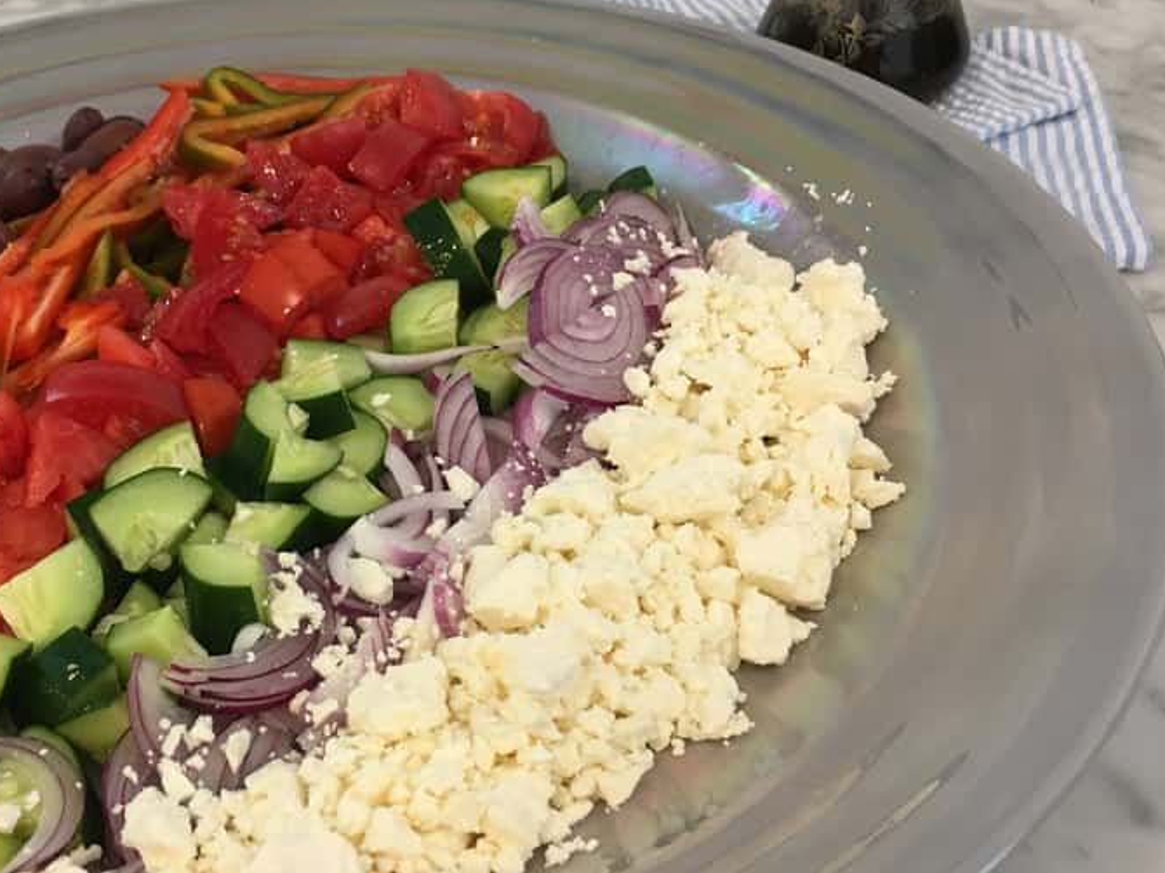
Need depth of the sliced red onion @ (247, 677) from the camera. 60.2 cm
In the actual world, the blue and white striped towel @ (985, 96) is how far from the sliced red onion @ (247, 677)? 40.2 cm
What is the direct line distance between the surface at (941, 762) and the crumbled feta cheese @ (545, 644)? 9.8 cm
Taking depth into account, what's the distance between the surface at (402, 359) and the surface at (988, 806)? 26.1 cm
